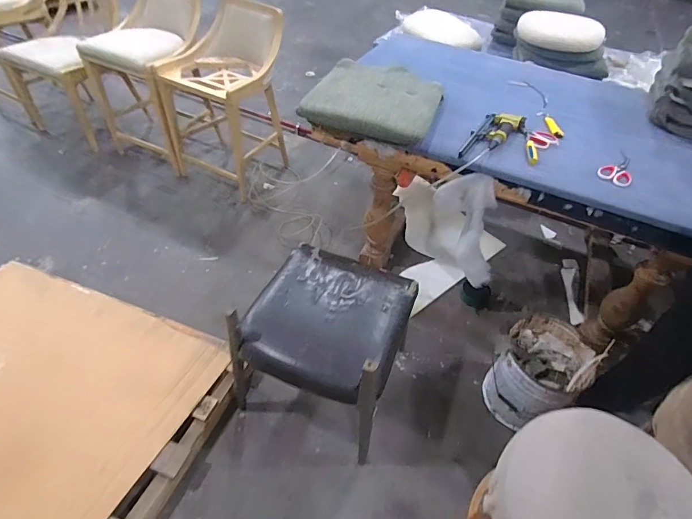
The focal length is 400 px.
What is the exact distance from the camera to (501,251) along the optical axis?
2.09 metres

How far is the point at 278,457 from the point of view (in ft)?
4.41

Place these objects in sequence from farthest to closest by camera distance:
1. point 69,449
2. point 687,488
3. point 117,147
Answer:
point 117,147 → point 69,449 → point 687,488

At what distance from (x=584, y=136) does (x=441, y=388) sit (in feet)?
3.51

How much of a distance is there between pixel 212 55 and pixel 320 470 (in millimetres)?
2070

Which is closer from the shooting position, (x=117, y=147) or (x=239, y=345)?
(x=239, y=345)

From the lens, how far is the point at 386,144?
1.38 metres

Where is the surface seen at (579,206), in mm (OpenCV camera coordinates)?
(742, -168, 1217)

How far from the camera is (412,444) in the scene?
141.2 cm

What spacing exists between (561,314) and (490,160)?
0.96 metres

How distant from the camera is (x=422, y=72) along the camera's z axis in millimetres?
1656

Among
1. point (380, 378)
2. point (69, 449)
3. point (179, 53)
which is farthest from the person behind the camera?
point (179, 53)

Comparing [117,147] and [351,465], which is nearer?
[351,465]

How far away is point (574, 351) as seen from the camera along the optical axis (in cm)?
134.8

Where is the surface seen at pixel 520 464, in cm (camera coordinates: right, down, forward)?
(37.3, 43.6, 82.4)

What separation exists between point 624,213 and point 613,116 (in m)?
0.59

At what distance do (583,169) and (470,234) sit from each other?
1.425 ft

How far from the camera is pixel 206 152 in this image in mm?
2431

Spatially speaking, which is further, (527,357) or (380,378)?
(527,357)

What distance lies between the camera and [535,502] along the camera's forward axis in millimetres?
772

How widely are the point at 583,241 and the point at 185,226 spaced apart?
2.13 metres

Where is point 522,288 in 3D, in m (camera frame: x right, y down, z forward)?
(0.893, 0.148, 1.954)

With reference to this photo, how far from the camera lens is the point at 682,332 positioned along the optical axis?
1.16 m
